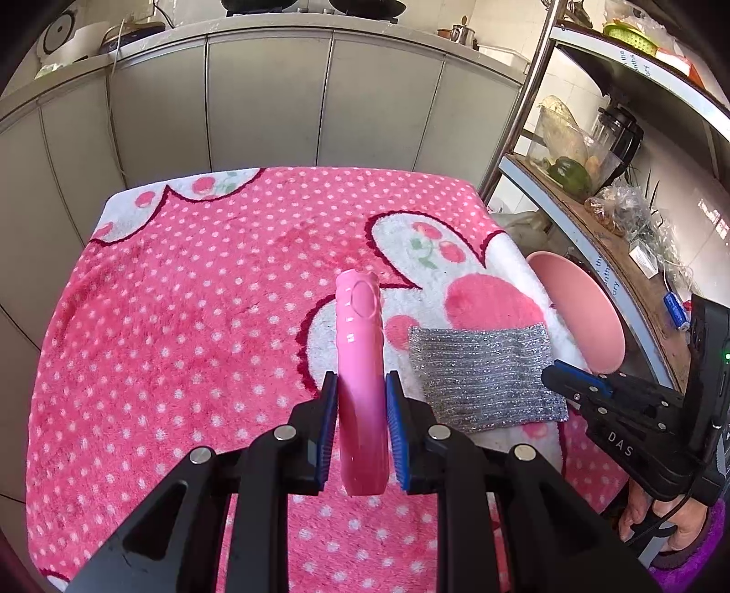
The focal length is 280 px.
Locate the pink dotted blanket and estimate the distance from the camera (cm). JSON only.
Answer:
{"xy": [183, 297], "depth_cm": 19.3}

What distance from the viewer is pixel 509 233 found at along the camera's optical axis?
0.591 m

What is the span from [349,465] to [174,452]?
112 mm

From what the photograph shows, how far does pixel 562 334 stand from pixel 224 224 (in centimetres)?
35.2

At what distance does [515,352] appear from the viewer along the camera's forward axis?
20.8 centimetres

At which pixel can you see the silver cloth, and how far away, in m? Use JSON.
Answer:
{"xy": [484, 374], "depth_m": 0.196}

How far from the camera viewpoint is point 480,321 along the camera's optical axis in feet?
0.755

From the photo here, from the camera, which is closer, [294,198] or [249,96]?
[294,198]

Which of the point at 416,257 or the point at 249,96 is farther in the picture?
the point at 249,96

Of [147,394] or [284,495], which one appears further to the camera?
[147,394]

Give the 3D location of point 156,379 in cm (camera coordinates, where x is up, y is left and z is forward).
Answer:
(-4.7, 14.0, 15.0)

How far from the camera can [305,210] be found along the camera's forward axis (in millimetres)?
281

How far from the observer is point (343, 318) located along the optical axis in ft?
0.442

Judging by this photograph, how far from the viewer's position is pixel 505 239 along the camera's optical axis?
30.1 centimetres

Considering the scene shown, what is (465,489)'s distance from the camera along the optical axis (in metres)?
0.055

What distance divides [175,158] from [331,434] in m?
1.082

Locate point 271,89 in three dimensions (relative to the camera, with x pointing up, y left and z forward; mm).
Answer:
(702, 292, 656)

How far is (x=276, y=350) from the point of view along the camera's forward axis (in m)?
0.184

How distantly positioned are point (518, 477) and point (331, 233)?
9.86 inches
